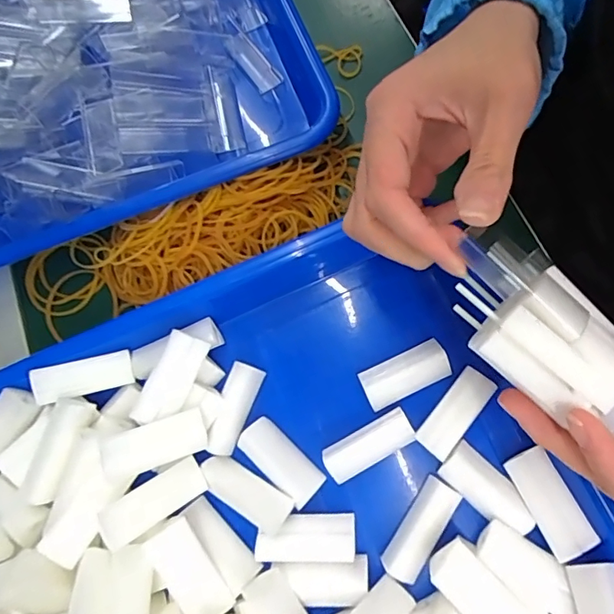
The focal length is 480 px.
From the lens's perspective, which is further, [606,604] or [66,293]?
[66,293]

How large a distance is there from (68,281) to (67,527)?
14.2 cm

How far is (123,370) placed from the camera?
0.870 feet

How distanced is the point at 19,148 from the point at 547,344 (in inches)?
12.11

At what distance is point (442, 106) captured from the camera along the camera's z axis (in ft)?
0.604

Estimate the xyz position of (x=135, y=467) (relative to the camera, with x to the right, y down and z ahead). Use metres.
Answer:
(-0.076, 0.071, 0.234)

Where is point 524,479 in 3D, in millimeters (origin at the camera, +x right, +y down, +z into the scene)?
(104, 80, 227)

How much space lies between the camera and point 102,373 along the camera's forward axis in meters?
0.263

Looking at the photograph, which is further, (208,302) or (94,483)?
(208,302)

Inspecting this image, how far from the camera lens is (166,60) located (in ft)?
1.006

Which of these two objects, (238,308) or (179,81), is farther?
(179,81)

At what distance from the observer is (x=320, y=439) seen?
0.255 m

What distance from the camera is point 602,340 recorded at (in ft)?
0.537

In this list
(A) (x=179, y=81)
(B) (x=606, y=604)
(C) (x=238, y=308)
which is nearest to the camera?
(B) (x=606, y=604)

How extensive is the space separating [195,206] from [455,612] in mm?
235

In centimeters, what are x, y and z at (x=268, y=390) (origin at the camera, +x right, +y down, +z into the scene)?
(-2.0, 4.3, 26.7)

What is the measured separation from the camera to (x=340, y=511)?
24.4 centimetres

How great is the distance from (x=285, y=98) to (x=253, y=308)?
5.72 inches

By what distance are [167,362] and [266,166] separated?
120 mm

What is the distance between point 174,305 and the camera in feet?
0.859

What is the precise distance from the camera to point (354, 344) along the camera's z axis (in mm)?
268

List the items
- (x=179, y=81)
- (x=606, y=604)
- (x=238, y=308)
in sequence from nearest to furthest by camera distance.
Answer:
1. (x=606, y=604)
2. (x=238, y=308)
3. (x=179, y=81)

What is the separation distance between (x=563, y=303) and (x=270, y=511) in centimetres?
16.6
